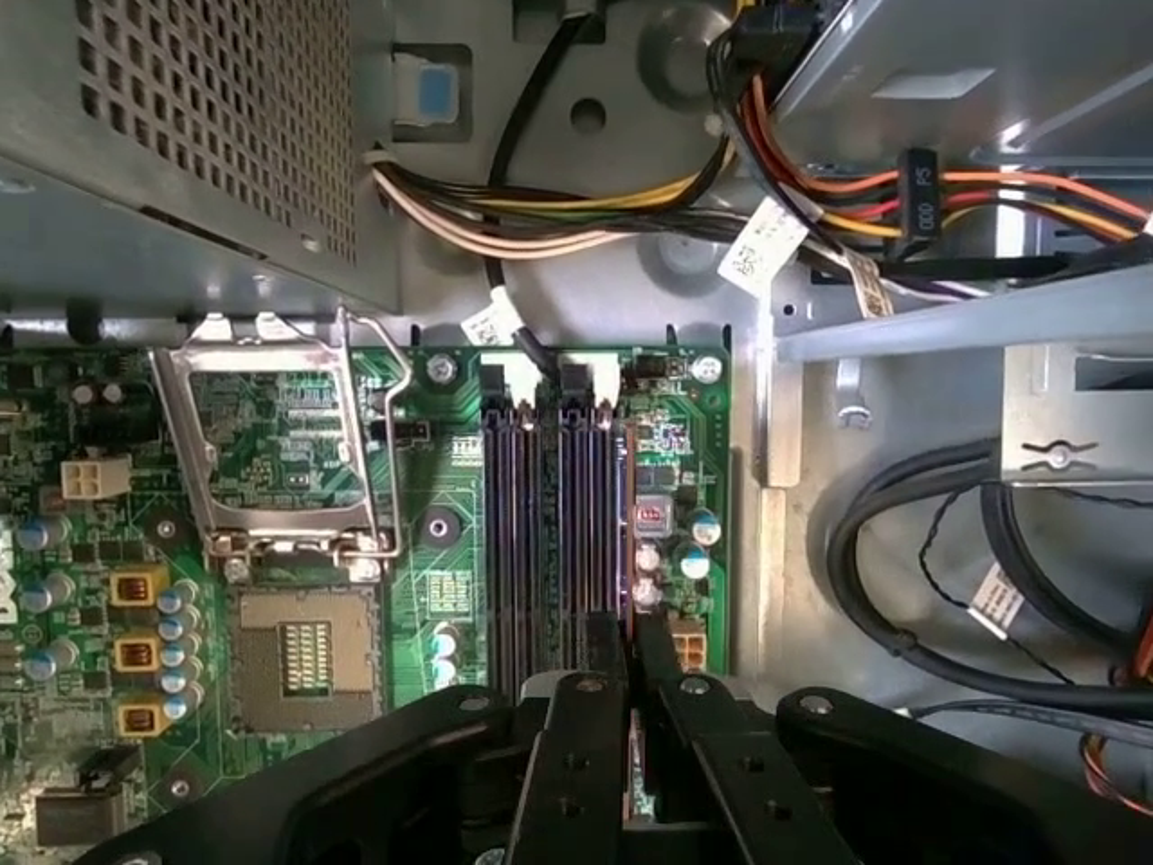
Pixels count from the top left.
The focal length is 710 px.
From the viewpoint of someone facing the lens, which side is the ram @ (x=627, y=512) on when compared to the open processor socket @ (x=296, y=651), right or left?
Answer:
left
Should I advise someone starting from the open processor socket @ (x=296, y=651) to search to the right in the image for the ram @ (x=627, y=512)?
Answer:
yes
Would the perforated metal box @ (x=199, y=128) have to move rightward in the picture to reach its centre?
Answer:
yes
